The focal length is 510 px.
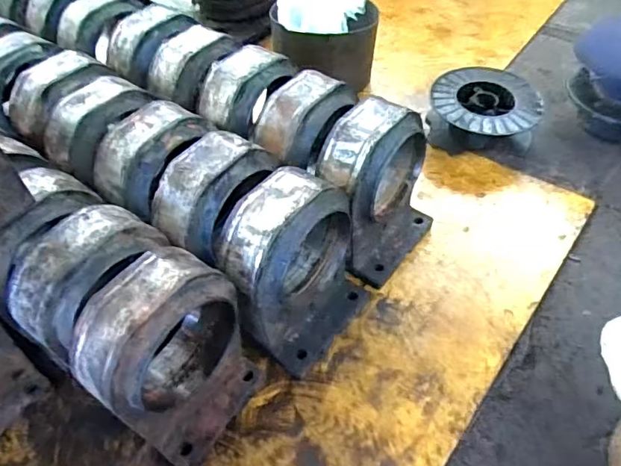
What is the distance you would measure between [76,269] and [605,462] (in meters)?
0.813

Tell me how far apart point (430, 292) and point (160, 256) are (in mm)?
533

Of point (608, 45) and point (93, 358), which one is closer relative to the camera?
point (93, 358)

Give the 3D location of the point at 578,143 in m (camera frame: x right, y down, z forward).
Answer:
(0.653, -0.218, 1.252)

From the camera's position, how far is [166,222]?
798 mm

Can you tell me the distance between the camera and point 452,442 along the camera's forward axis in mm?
804

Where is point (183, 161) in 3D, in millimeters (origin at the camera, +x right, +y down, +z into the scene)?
(-194, -109, 786)

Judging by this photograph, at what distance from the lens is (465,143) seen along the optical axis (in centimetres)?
127.0

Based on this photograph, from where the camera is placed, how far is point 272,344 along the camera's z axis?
0.864 meters

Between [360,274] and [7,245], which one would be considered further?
[360,274]

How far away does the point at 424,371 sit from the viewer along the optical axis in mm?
883

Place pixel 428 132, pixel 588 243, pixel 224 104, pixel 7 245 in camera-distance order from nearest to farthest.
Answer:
pixel 7 245, pixel 224 104, pixel 588 243, pixel 428 132

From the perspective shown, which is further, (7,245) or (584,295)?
(584,295)

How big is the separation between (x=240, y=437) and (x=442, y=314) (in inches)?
16.54

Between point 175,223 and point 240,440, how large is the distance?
357 millimetres

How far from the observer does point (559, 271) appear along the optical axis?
102.1 cm

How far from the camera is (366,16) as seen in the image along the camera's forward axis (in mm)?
1425

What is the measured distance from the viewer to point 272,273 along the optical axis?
2.398 feet

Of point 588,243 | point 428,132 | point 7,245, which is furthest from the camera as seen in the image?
point 428,132

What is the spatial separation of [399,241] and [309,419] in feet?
1.307

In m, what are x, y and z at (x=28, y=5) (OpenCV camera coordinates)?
(-0.662, -0.534, 1.206)

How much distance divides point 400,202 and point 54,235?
0.613 m

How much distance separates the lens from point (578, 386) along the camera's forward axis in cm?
85.3
